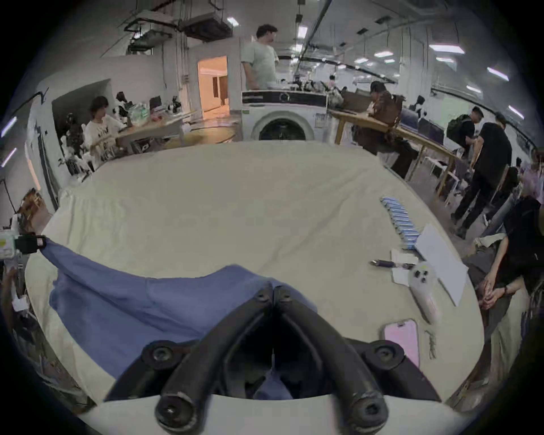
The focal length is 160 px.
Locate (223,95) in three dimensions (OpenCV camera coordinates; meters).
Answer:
(-1.772, -4.504, 4.678)

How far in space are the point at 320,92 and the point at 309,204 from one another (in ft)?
3.923

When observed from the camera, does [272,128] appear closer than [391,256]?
No

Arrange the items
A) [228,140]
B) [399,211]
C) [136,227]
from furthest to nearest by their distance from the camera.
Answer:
[228,140] > [399,211] > [136,227]

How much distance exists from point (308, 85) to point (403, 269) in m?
1.492

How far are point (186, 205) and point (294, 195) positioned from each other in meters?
0.291

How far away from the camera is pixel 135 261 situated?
0.259 metres

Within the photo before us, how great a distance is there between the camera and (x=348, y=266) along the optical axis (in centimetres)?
27.2

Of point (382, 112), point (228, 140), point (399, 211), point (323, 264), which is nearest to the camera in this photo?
point (323, 264)

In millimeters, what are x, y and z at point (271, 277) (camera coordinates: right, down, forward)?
(-1, 100, 259)

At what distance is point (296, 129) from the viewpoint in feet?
3.423

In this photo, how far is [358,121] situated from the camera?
876 mm

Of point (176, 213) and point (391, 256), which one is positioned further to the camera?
point (176, 213)

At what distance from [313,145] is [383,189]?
44.9cm

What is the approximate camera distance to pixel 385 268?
26.1cm

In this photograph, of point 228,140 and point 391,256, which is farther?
point 228,140

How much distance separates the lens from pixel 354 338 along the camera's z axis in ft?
0.586

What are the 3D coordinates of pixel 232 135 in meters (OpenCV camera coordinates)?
(-0.398, -0.827, 1.463)

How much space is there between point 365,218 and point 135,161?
1.199m

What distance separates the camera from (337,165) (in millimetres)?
591

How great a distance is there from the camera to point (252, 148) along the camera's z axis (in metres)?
0.725

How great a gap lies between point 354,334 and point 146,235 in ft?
1.541

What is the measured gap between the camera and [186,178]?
50.5 cm
